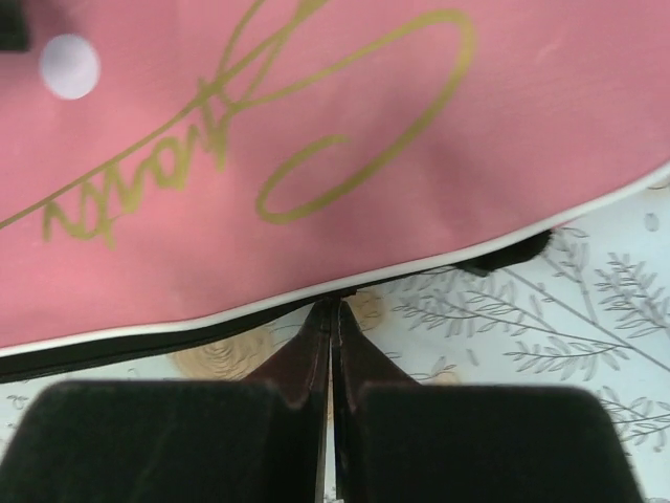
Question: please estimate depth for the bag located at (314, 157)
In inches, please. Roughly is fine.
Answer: 4

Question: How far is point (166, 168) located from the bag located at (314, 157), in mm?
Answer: 43

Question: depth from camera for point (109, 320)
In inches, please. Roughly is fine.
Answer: 5

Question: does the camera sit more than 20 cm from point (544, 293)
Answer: no

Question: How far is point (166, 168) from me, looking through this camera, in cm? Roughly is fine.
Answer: 12

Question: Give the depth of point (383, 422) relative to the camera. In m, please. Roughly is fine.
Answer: 0.03

